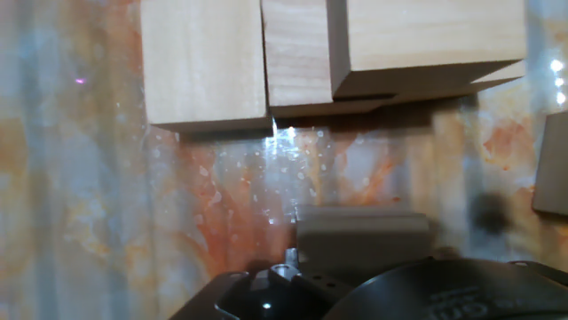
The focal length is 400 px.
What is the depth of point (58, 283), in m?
0.253
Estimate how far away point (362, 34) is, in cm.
13.8
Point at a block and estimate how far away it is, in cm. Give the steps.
Position in the image: (201, 34)
Edge pixels: (144, 67), (263, 60)
Size in the image = √((263 - 144)² + (67 - 60)²) = 119 px
Physical size ≈ 5.8 cm
Depth = focal length · physical size / size in the image = 400 · 5.8 / 119 = 19.5 cm
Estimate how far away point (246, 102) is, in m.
0.196
